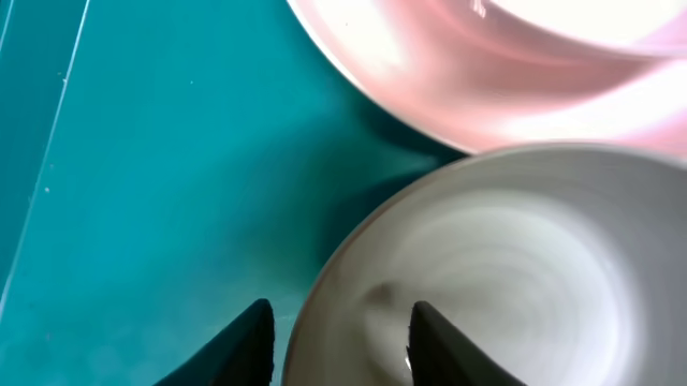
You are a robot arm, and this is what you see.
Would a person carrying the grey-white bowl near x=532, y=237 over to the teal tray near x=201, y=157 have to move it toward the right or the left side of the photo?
Left.
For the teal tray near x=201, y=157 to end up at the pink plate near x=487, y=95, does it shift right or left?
Right.
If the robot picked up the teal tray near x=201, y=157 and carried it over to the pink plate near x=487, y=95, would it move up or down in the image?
Up.
